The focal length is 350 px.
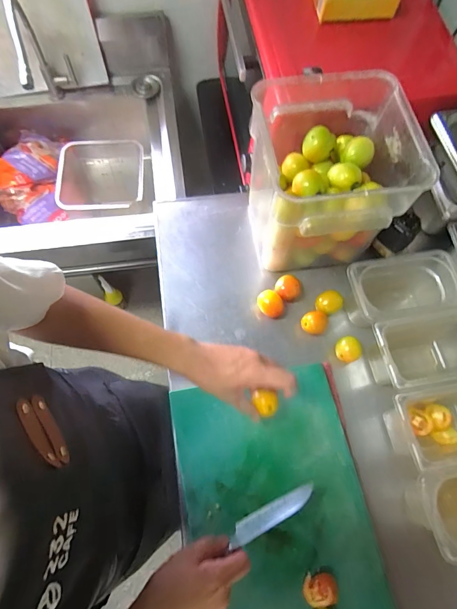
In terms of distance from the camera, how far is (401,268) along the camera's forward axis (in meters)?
0.607

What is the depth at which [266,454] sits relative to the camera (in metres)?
0.531

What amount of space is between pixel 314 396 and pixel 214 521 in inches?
9.50

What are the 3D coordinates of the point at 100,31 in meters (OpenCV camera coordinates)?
(-0.348, -0.729, 0.968)

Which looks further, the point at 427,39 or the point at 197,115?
the point at 197,115

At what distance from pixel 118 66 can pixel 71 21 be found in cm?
15.9

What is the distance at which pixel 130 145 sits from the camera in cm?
98.4

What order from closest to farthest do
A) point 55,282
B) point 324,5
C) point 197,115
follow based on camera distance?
1. point 55,282
2. point 324,5
3. point 197,115

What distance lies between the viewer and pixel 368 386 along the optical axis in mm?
611

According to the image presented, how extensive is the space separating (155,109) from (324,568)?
119.6cm

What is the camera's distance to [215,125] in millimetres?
1255

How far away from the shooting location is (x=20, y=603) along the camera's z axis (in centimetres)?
23.6

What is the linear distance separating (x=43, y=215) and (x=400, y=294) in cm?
100.7

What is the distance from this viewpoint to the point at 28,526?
248 millimetres

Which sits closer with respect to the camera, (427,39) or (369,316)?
(369,316)

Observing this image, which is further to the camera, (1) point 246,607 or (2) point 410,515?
(2) point 410,515

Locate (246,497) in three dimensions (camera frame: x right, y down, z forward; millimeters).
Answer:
(26, 294, 514)

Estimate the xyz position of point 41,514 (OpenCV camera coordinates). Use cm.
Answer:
(-14.9, 16.8, 26.0)

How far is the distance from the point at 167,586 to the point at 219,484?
0.530ft

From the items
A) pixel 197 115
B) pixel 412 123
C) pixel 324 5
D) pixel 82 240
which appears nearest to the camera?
pixel 412 123

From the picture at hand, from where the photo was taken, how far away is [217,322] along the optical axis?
2.071 feet

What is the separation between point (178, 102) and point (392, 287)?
978mm

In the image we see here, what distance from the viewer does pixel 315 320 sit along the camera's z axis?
1.982 feet
